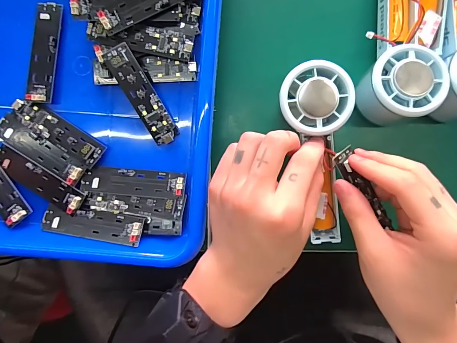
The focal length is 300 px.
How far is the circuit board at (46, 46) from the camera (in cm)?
27.1
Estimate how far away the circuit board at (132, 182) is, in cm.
26.2
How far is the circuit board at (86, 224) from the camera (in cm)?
25.5
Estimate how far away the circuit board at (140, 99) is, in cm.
26.1
